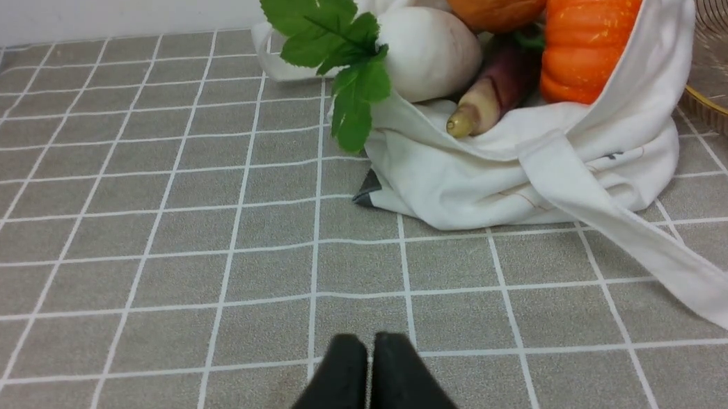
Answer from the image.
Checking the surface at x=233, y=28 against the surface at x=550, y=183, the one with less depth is the surface at x=550, y=183.
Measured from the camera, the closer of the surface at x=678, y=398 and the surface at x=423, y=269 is the surface at x=678, y=398.
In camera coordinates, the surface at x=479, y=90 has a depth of three hundred sixty-one millimetres.
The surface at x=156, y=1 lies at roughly five hundred seventy millimetres from the camera.
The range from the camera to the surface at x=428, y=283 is three hundred seventeen millimetres.
